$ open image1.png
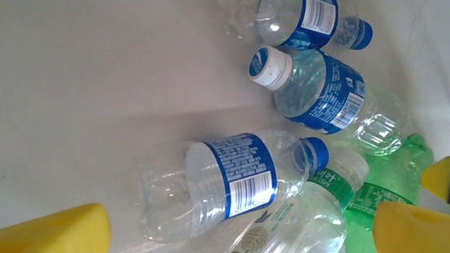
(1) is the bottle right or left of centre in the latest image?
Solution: Right
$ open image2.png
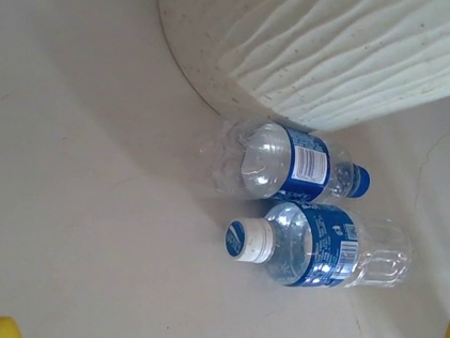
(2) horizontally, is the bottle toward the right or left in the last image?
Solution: Right
